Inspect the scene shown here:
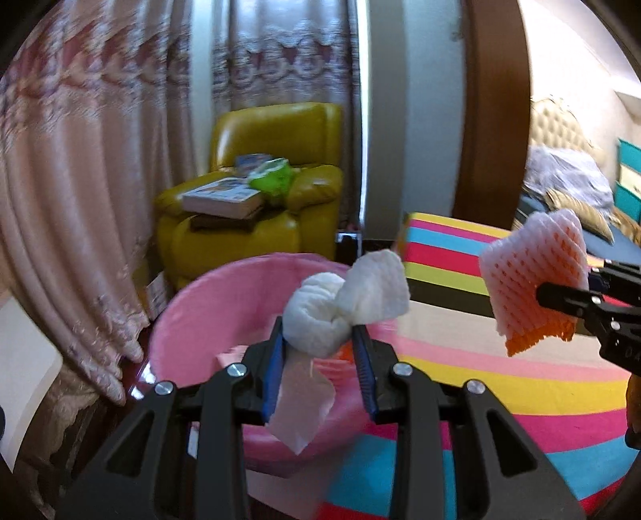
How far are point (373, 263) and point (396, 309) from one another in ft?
0.07

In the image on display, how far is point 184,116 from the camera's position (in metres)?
1.08

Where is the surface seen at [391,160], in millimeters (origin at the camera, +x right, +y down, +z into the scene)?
(456, -655, 1443)

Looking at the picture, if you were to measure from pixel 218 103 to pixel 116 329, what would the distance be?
1.60 metres

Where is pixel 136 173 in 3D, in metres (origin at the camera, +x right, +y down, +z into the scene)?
(-0.901, -0.440, 0.907)

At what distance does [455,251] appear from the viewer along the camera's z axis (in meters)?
0.38

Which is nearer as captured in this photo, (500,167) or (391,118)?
(500,167)

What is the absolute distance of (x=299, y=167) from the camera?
136.7cm

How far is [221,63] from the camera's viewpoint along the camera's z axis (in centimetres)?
123.1

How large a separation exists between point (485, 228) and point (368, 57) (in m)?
1.33

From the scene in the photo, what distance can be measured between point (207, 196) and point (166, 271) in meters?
0.48

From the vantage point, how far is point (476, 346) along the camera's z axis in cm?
21.9

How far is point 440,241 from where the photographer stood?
1.368 feet

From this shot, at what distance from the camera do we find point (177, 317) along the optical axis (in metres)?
0.25

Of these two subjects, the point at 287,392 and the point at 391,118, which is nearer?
the point at 287,392

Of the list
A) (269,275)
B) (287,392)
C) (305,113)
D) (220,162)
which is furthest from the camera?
(220,162)

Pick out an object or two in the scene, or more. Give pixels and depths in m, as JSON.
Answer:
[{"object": "tissue", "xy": [345, 304], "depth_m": 0.104}, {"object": "pink bin", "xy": [208, 312], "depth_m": 0.297}]

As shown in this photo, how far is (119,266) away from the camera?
815 mm
